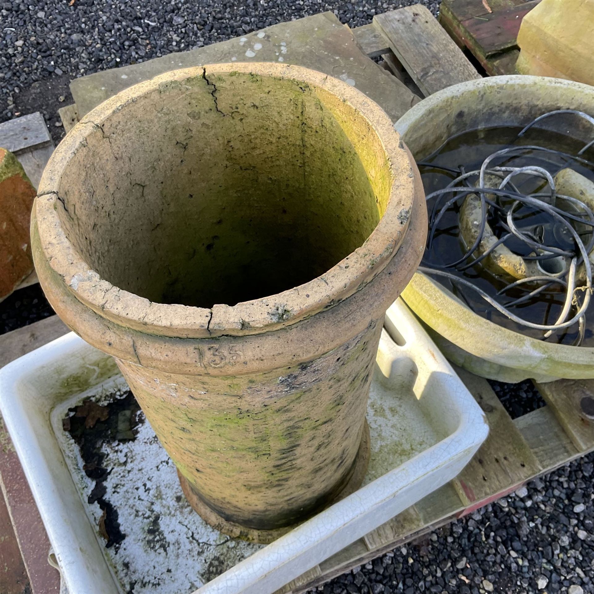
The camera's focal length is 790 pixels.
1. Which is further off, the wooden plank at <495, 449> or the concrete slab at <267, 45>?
The concrete slab
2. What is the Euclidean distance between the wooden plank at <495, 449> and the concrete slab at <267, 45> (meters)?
0.83 m
